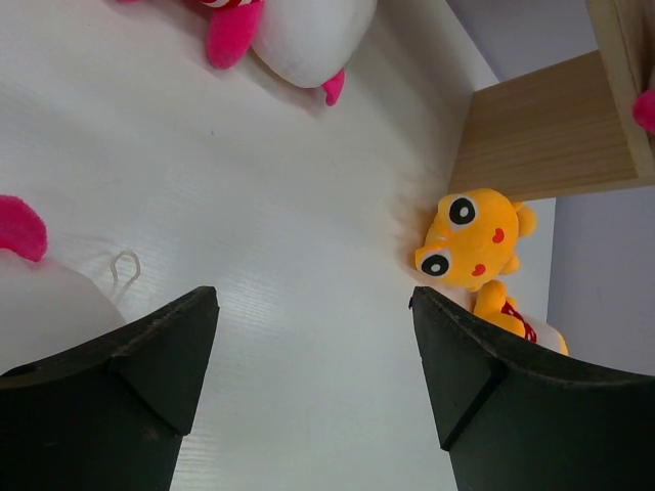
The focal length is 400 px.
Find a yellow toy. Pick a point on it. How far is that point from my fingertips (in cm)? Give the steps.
Where the fingertips would meet: at (314, 295), depth ≈ 14.9 cm
Yellow toy: at (478, 225), depth ≈ 40.6 cm
Forward = object depth - fingertip depth = 40.6 - 14.9 = 25.7 cm
Right of the fingertips ≈ 15.7 cm
Down from the fingertips ≈ -4.2 cm
Distance = √(forward² + right² + down²) = √(25.7² + 15.7² + (-4.2)²) = 30.4 cm
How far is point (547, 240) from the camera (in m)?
0.774
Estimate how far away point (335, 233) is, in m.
0.367
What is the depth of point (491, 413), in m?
0.079
